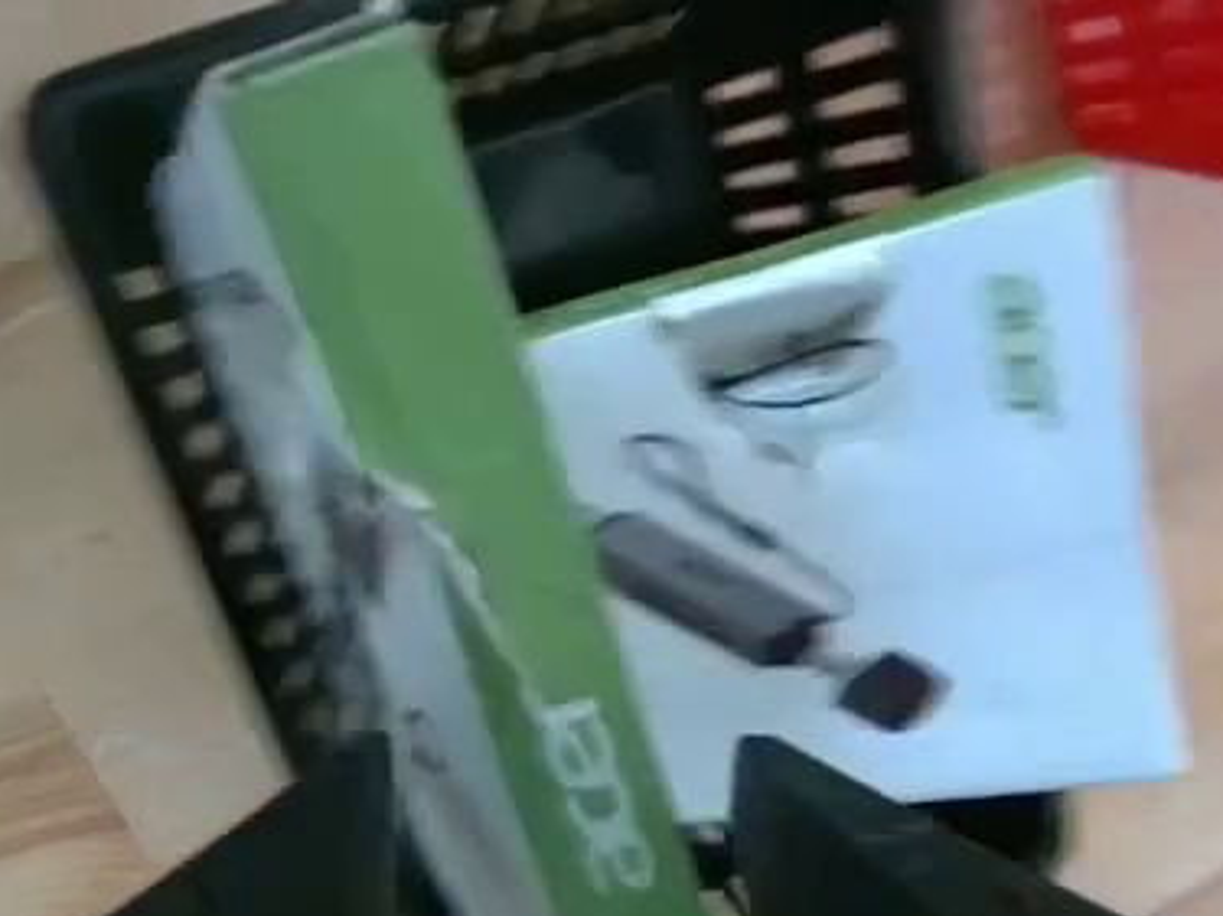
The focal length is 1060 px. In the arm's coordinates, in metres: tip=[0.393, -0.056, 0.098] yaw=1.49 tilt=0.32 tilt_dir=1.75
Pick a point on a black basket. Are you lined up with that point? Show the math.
Black basket: pixel (125, 197)
Spot straight below the gripper: (390, 587)
Offset right in the picture: about -0.039 m
Offset up in the picture: about 0.059 m
Picture right, in the arm's axes = (cos(yaw), sin(yaw)) = (cos(1.49), sin(1.49)) = (0.081, 0.997)
Picture up, in the arm's axes = (-sin(yaw), cos(yaw)) = (-0.997, 0.081)
Move = offset right * picture right + offset up * picture up = -0.039 * (0.081, 0.997) + 0.059 * (-0.997, 0.081) = (-0.062, -0.034) m
New position = tip + move = (0.393, -0.056) + (-0.062, -0.034) = (0.331, -0.090) m
Length of the move = sqrt((-0.062)^2 + (-0.034)^2) = 0.071 m
Lined up (within 0.02 m)? 0.071 >= 0.02, so no
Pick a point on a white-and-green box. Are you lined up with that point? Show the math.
White-and-green box: pixel (497, 653)
Spot straight below the gripper: (390, 587)
Offset right in the picture: about -0.009 m, ignoring height (the point only appears right of the landing spot because of the viewpoint)
Offset up in the picture: about 0.016 m, ignoring height (the point only appears below the landing spot because of the viewpoint)
Picture right, in the arm's axes = (cos(yaw), sin(yaw)) = (cos(1.49), sin(1.49)) = (0.081, 0.997)
Picture up, in the arm's axes = (-sin(yaw), cos(yaw)) = (-0.997, 0.081)
Move = offset right * picture right + offset up * picture up = -0.009 * (0.081, 0.997) + 0.016 * (-0.997, 0.081) = (-0.017, -0.008) m
New position = tip + move = (0.393, -0.056) + (-0.017, -0.008) = (0.376, -0.064) m
Length of the move = sqrt((-0.017)^2 + (-0.008)^2) = 0.019 m
Lined up (within 0.02 m)? 0.019 < 0.02, so yes
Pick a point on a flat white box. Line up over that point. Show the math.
Flat white box: pixel (891, 559)
Spot straight below the gripper: (390, 587)
Offset right in the picture: about 0.053 m
Offset up in the picture: about 0.015 m
Picture right, in the arm's axes = (cos(yaw), sin(yaw)) = (cos(1.49), sin(1.49)) = (0.081, 0.997)
Picture up, in the arm's axes = (-sin(yaw), cos(yaw)) = (-0.997, 0.081)
Move = offset right * picture right + offset up * picture up = 0.053 * (0.081, 0.997) + 0.015 * (-0.997, 0.081) = (-0.011, 0.054) m
New position = tip + move = (0.393, -0.056) + (-0.011, 0.054) = (0.382, -0.002) m
Length of the move = sqrt((-0.011)^2 + 0.054^2) = 0.055 m
Lined up before the move (within 0.02 m)? 0.055 >= 0.02, so no
